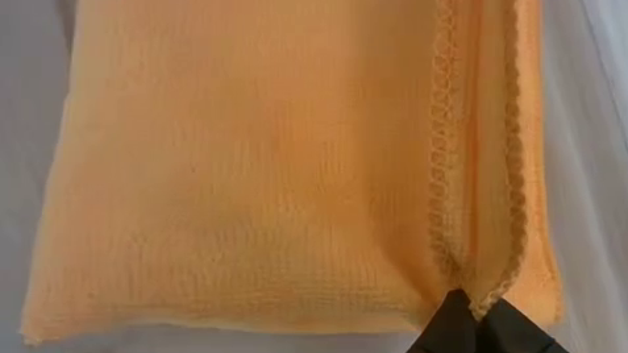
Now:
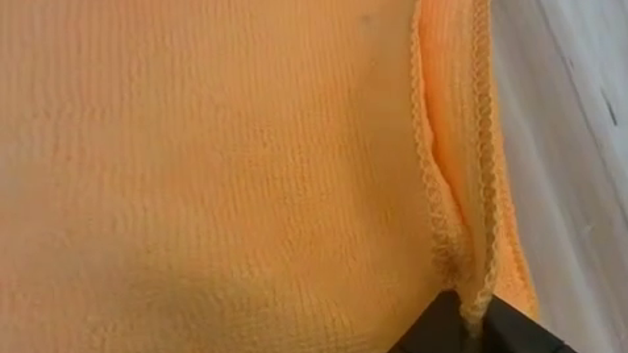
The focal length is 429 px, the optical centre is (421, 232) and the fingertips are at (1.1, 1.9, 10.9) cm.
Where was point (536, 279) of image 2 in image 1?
[565, 271]
